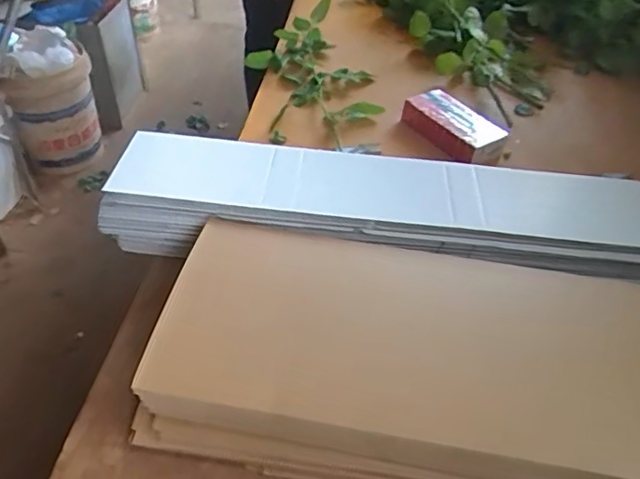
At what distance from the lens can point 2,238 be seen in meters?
1.62

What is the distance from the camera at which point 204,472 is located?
0.48 metres

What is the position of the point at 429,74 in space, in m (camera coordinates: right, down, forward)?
(0.196, -0.296, 1.027)

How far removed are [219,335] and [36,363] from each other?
109.8 centimetres

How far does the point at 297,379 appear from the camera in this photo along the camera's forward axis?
1.566ft

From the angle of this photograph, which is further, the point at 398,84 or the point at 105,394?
the point at 398,84

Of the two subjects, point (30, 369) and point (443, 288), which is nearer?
point (443, 288)

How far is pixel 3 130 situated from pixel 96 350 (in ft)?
2.23

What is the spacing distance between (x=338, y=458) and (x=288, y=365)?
0.282 feet

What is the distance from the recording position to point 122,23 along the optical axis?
2071mm

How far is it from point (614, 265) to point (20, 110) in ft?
5.25

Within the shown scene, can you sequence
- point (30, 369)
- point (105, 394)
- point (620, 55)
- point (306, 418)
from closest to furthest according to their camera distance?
point (306, 418) < point (105, 394) < point (620, 55) < point (30, 369)

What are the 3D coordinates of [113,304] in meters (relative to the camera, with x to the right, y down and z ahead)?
(-0.521, 0.164, 1.450)

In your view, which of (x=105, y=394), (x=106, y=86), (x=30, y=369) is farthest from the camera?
(x=106, y=86)

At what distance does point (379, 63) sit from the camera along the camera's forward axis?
108.8cm

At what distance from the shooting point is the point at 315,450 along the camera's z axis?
0.47 m

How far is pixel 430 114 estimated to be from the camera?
2.887ft

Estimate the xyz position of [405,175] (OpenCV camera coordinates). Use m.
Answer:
(0.105, -0.078, 0.704)

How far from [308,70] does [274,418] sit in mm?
692

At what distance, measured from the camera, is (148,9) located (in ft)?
7.92

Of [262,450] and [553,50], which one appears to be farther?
[553,50]

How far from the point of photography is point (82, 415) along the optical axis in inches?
20.85

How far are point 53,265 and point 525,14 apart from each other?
1331mm
